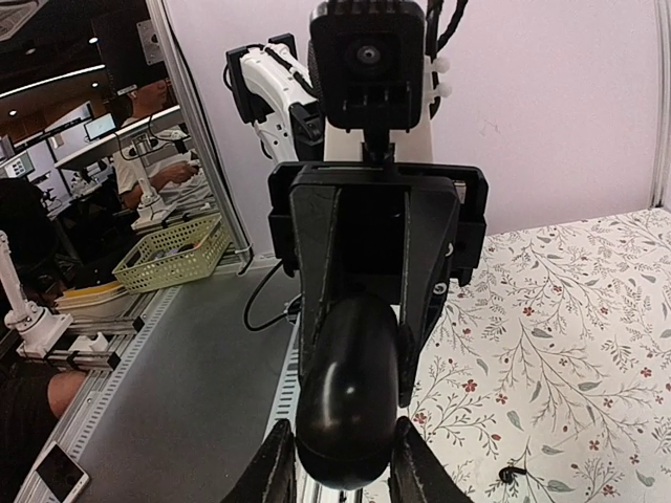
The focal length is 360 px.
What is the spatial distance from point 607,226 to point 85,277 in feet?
5.634

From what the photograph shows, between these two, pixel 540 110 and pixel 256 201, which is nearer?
pixel 540 110

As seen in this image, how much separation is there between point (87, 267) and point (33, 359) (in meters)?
0.737

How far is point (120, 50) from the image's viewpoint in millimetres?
632

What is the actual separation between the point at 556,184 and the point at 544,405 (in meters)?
0.505

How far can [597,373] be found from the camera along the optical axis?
35.7 cm

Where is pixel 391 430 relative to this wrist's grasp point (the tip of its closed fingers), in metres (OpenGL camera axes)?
(0.011, 0.012, 0.021)

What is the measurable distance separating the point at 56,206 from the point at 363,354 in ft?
13.637

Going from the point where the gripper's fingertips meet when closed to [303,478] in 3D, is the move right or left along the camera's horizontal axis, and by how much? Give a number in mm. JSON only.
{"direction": "left", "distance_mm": 40}

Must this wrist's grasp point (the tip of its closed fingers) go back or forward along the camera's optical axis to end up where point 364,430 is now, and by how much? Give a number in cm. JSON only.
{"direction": "back", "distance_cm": 2.5}

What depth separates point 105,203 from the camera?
342.8 cm

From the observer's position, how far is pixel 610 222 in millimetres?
600

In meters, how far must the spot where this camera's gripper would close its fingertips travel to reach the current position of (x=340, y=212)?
0.081

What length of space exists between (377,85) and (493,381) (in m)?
0.415

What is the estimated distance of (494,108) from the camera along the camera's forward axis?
603 mm

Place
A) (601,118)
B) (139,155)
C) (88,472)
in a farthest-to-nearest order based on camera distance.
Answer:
(139,155), (601,118), (88,472)

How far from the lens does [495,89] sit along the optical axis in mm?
584

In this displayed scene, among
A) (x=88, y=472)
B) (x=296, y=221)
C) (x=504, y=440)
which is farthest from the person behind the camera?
(x=88, y=472)

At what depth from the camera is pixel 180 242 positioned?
3.285ft

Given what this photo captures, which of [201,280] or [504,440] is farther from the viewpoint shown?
[201,280]

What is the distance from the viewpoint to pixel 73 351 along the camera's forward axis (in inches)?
25.01

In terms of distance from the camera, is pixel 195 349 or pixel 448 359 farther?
pixel 195 349

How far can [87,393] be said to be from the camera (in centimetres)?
54.8

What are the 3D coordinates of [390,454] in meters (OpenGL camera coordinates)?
(0.013, -0.048, -0.075)

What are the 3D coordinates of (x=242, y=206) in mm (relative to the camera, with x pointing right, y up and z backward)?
(-208, 95, -771)

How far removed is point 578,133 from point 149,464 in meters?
0.966

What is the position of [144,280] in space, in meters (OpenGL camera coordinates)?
(-0.497, -0.078, -0.831)
